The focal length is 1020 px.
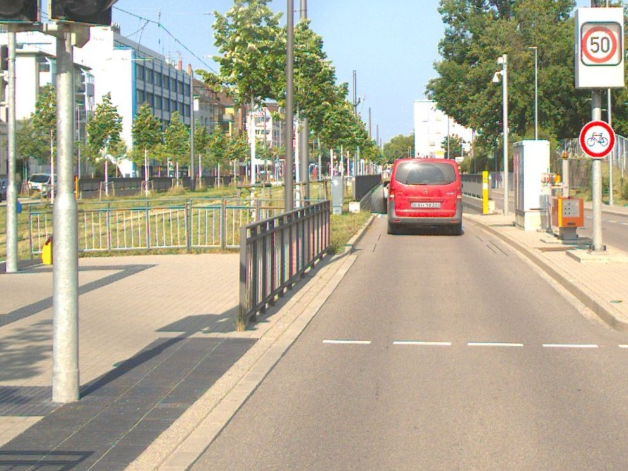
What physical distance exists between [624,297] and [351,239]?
1050cm

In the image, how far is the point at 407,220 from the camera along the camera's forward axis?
24322mm

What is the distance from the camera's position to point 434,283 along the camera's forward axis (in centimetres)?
1413

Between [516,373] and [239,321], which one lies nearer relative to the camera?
[516,373]

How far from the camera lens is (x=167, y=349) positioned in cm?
891

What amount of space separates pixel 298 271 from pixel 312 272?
5.23ft

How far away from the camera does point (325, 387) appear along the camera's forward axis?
24.0 feet

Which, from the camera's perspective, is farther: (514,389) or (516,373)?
(516,373)

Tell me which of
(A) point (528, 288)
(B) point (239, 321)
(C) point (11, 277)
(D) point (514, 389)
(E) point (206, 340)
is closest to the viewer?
(D) point (514, 389)

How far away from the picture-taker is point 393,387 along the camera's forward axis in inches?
289

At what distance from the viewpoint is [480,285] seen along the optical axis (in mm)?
13862

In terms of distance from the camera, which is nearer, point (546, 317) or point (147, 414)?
point (147, 414)

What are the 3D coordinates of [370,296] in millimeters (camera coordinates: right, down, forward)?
(692, 717, 12628)

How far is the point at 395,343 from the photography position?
918 centimetres

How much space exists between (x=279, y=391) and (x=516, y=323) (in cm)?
396

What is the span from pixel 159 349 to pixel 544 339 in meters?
3.46

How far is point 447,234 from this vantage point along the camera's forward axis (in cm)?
2539

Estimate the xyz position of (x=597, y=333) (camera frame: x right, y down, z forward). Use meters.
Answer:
(2.74, 0.91, 9.75)

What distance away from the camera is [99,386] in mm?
7351

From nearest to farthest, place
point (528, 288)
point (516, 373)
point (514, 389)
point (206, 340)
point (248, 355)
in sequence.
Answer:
point (514, 389) < point (516, 373) < point (248, 355) < point (206, 340) < point (528, 288)

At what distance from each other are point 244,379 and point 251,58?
14.4 meters

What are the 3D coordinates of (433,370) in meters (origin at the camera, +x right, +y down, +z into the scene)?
(0.92, 1.00, 7.95)

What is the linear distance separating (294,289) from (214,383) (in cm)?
595
